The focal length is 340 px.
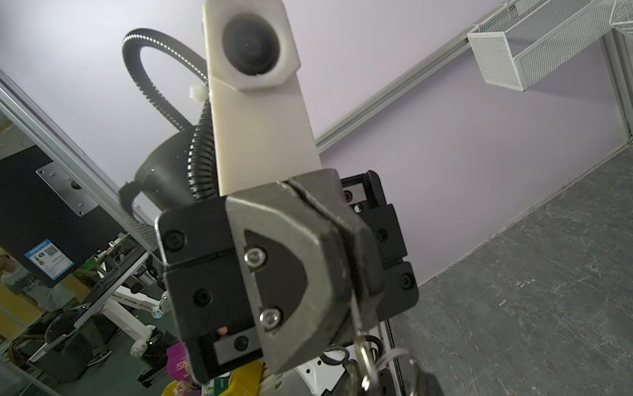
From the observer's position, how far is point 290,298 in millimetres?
128

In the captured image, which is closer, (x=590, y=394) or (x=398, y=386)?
(x=590, y=394)

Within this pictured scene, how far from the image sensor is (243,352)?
0.490 feet

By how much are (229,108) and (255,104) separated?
0.010m

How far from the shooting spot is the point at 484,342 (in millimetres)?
543

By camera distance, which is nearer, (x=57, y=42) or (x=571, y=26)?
(x=571, y=26)

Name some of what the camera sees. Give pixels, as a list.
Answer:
- key ring (392, 392)

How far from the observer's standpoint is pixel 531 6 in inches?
24.01

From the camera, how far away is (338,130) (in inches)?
27.25

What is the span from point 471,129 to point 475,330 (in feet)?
1.287

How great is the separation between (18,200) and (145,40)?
764 mm

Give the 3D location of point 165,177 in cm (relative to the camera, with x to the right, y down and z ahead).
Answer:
(-8.1, -1.1, 21.2)

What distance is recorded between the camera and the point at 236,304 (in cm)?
15.3

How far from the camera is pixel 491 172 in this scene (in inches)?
28.41

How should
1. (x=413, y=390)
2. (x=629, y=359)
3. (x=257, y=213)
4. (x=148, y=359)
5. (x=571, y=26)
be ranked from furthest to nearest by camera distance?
(x=148, y=359) → (x=571, y=26) → (x=629, y=359) → (x=257, y=213) → (x=413, y=390)

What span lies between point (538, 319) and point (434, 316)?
0.207 metres

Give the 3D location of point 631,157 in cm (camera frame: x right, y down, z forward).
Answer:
(67.2, -8.1, 60.2)

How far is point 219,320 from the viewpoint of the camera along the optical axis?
150 millimetres
